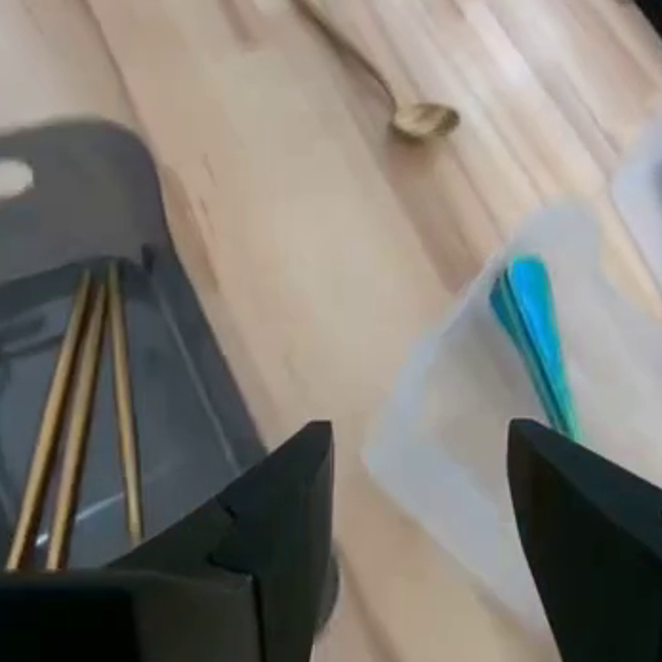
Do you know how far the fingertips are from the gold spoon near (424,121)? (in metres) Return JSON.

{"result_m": 0.289}

